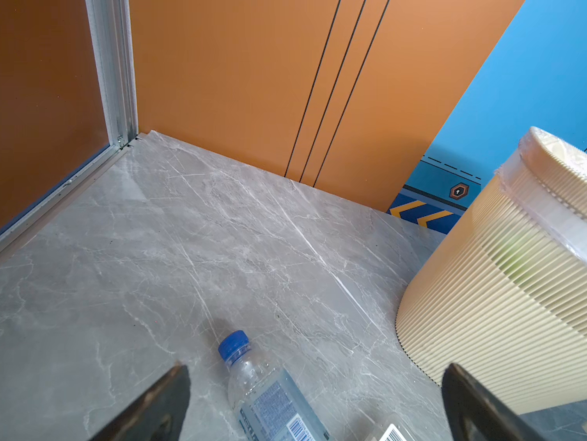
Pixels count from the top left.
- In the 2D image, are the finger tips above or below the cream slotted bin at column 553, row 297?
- Below.
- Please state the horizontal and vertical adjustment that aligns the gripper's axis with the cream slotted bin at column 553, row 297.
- 22.9 cm to the right / 7.8 cm down.
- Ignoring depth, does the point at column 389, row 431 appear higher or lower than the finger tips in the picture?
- Lower.
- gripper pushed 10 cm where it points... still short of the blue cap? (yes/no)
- Yes.
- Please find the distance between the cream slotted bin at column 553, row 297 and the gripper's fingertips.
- Approx. 27.6 cm.
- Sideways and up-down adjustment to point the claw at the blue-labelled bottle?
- 2.4 cm to the left / 17.4 cm down.
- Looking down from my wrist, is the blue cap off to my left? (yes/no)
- Yes.
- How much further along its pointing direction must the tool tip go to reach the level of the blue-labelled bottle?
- Approx. 7.4 cm.
